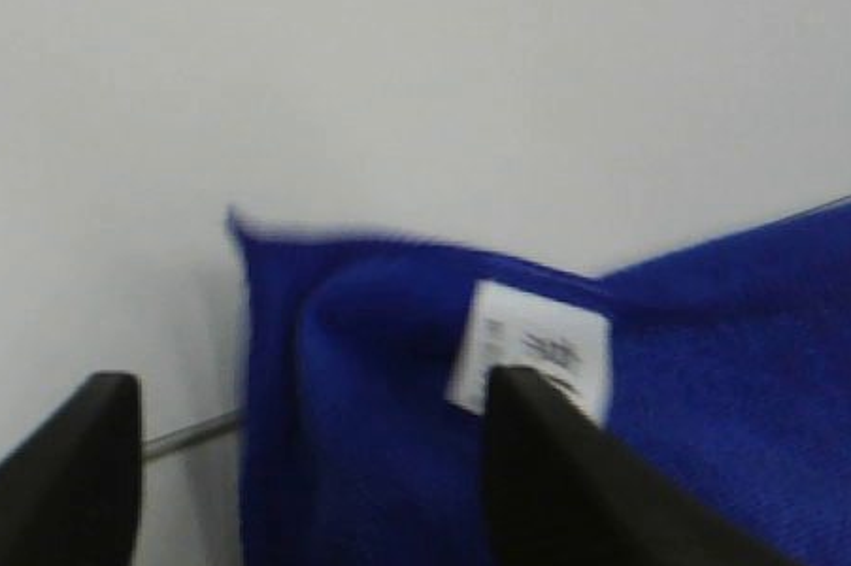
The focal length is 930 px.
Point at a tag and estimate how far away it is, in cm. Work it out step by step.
Position in the image: (514, 327)
Edge pixels: (463, 341), (611, 380)
Size in the image = sqrt((611 - 463)^2 + (380 - 341)^2) = 153 px
Physical size ≈ 3.1 cm
Depth = focal length * physical size / size in the image = 930 * 3.1 / 153 = 18.8 cm
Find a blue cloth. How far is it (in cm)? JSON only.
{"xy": [767, 338], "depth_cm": 19.9}
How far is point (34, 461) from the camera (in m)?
0.092
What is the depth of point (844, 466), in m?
0.182
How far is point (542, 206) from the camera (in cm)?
21.7
